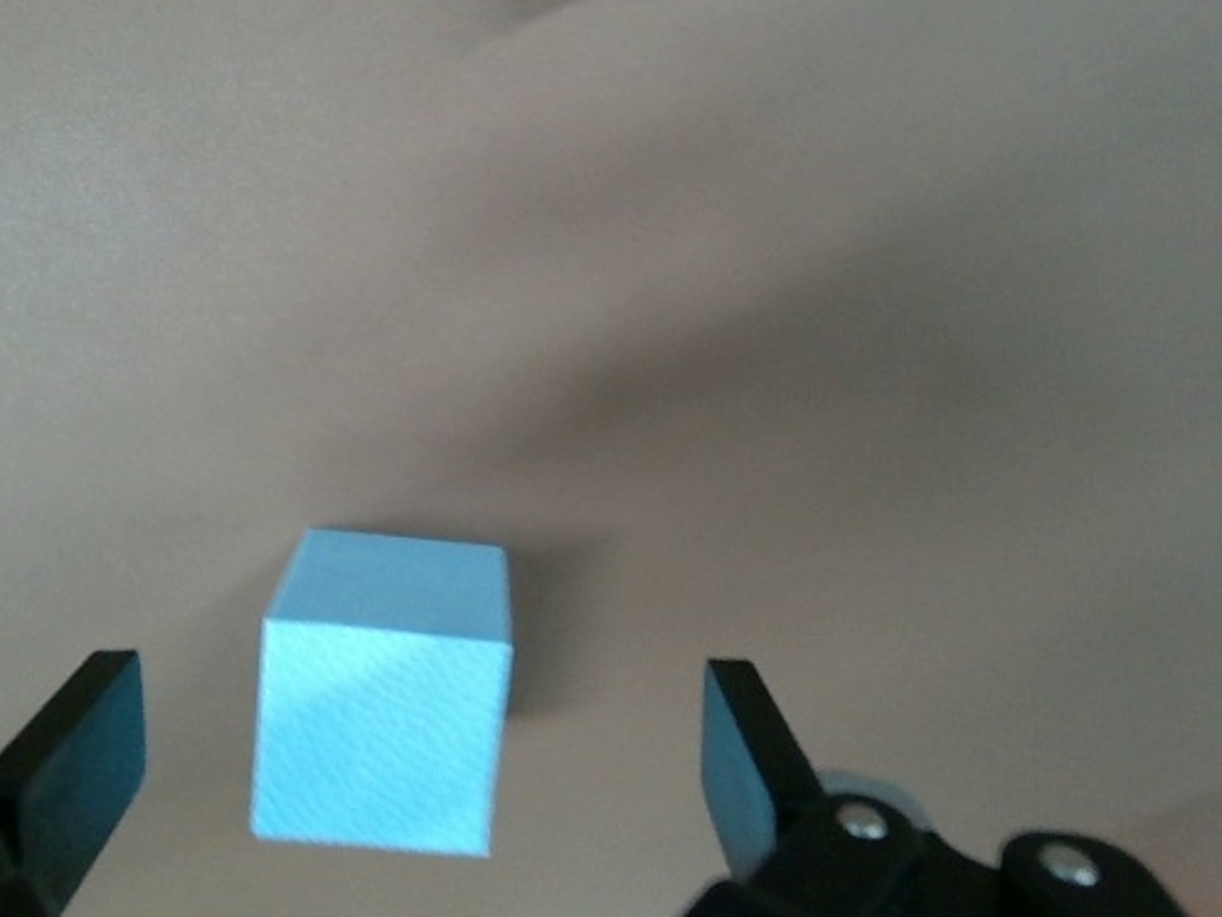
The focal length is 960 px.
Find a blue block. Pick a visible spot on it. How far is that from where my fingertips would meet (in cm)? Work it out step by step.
Where the fingertips would meet: pixel (431, 676), depth ~ 16.4 cm
Blue block: pixel (385, 632), depth ~ 22.6 cm
Ahead = object depth - fingertip depth = 22.6 - 16.4 = 6.2 cm
Right of the fingertips ~ -1.5 cm
Down from the fingertips ~ 1.2 cm
Total distance = sqrt(ahead**2 + right**2 + down**2) = sqrt(6.2**2 + (-1.5)**2 + 1.2**2) = 6.5 cm
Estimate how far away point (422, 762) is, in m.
0.230
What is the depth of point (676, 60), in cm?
26.4
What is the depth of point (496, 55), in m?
0.264
